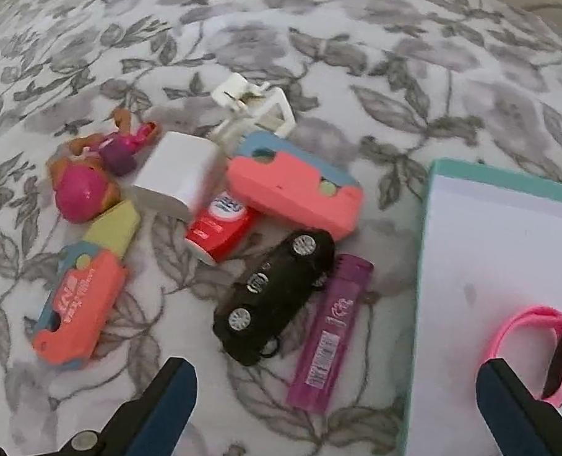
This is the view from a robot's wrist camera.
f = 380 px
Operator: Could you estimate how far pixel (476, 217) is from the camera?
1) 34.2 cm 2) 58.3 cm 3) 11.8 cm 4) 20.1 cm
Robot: 4
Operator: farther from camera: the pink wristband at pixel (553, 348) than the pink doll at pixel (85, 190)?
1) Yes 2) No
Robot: 2
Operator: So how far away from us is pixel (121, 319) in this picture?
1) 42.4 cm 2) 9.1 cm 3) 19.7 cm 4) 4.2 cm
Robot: 3
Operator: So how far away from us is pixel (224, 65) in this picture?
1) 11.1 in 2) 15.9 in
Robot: 1
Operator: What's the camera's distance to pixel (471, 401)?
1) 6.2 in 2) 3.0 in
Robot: 1
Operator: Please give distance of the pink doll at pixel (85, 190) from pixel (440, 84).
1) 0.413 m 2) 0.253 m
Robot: 2
